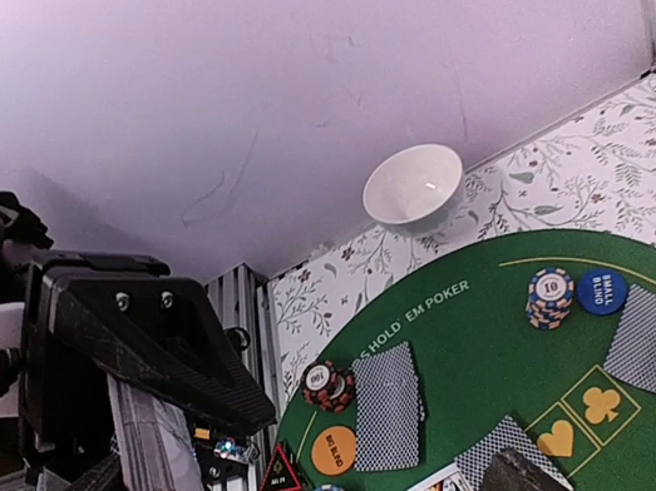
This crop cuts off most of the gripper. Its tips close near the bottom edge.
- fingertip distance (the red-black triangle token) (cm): 32.5
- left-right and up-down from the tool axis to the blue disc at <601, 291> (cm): 26.2 to the right, 6.9 down
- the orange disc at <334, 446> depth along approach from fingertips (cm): 20.4
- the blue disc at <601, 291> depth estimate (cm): 31.5
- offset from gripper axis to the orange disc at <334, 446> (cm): 2.7 to the right, 22.7 down
